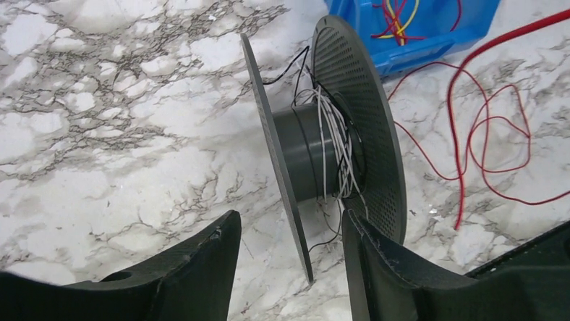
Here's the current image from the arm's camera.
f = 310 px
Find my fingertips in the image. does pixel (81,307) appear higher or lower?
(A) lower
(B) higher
(A) lower
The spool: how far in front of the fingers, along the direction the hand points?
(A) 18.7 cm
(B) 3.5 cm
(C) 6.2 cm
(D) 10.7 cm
(D) 10.7 cm
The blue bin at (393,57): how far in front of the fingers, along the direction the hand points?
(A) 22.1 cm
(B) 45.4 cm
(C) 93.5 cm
(A) 22.1 cm
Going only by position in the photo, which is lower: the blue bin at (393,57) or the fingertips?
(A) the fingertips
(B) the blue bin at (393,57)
(A) the fingertips
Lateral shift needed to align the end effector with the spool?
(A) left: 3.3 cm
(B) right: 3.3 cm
(B) right: 3.3 cm
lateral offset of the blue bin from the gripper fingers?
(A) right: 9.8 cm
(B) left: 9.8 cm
(A) right: 9.8 cm
